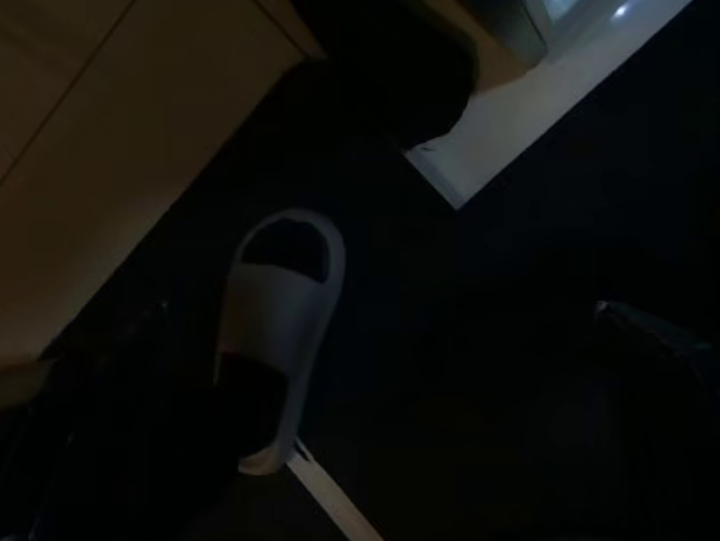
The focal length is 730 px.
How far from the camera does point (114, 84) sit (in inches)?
27.48

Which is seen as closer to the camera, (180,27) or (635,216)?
(635,216)

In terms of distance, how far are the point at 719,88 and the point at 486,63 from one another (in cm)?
18.0

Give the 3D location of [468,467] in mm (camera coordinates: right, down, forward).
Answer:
(94, 169, 632)

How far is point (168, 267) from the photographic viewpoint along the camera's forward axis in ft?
2.29

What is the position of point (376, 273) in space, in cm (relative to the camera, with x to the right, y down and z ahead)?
(1.4, 0.2, 63.8)

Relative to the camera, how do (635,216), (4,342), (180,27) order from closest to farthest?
(635,216)
(180,27)
(4,342)

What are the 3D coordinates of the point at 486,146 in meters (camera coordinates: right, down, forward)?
(0.106, -0.104, 0.604)

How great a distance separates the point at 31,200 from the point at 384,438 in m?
0.44

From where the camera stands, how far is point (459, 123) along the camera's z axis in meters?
0.61

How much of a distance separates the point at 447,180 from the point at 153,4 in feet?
1.07

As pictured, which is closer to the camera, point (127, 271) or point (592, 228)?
point (592, 228)

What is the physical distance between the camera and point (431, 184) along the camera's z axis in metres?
0.62

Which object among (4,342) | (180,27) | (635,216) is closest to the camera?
(635,216)

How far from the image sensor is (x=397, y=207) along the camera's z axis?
0.63m

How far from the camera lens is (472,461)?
2.069ft

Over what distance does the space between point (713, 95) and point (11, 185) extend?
2.204ft

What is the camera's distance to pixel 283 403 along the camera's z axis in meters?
0.65

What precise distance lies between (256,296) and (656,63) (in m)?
0.38

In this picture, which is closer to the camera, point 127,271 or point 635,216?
point 635,216

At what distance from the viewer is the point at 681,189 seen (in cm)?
57.0

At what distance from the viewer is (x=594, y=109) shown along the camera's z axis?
0.58m

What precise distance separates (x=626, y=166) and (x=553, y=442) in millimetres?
234
